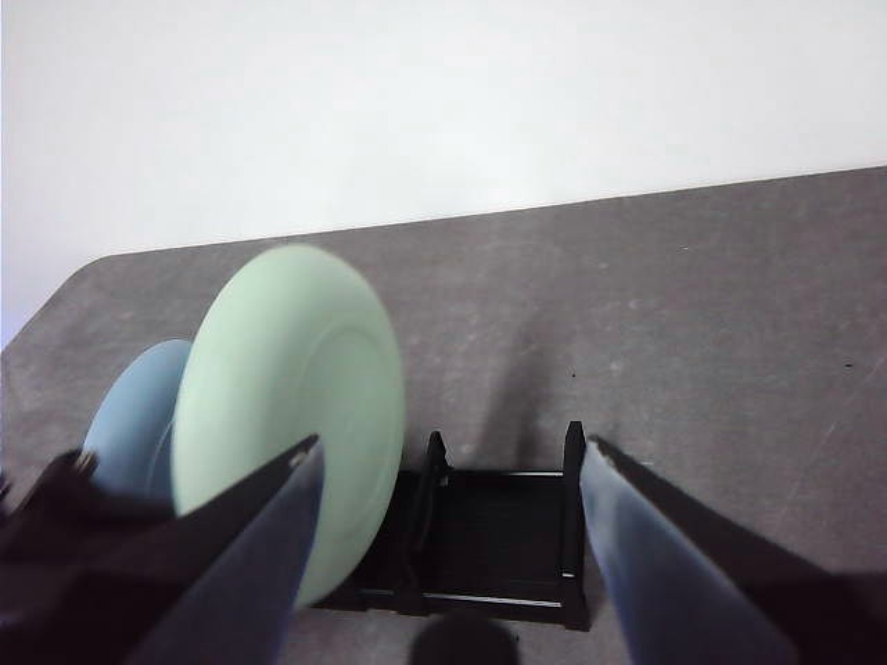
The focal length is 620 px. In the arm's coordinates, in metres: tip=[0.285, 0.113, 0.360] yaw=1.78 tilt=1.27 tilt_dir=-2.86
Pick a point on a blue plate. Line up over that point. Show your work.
Blue plate: pixel (129, 423)
Spot straight below the gripper: below the picture
Gap right in the picture ≈ -0.255 m
Gap up in the picture ≈ 0.204 m
Picture right, in the arm's axes = (cos(yaw), sin(yaw)) = (cos(1.78), sin(1.78)) = (-0.208, 0.978)
Picture up, in the arm's axes = (-sin(yaw), cos(yaw)) = (-0.978, -0.208)
Move = gap right × picture right + gap up × picture up = -0.255 × (-0.208, 0.978) + 0.204 × (-0.978, -0.208) = (-0.146, -0.292) m
New position = tip + move = (0.285, 0.113) + (-0.146, -0.292) = (0.139, -0.179) m
Distance to move = √((-0.146)² + (-0.292)²) = 0.326 m
Lined up already (within 0.02 m)? 0.326 ≥ 0.02, so no
